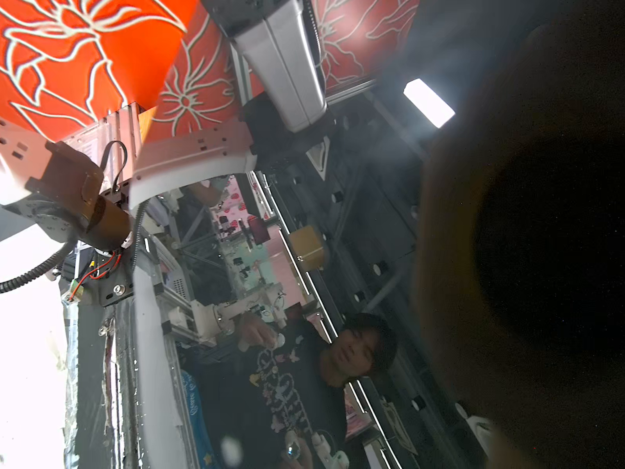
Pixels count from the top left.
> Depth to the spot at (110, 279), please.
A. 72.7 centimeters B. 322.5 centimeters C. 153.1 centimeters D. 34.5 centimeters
D
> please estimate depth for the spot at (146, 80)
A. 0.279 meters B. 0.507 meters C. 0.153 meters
B
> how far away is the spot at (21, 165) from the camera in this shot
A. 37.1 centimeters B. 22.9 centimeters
B
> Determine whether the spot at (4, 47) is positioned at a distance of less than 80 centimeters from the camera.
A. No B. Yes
B
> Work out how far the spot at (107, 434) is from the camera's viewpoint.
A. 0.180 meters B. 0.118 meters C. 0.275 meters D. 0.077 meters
C
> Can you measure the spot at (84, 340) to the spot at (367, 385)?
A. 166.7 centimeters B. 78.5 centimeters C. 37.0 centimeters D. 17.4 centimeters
C
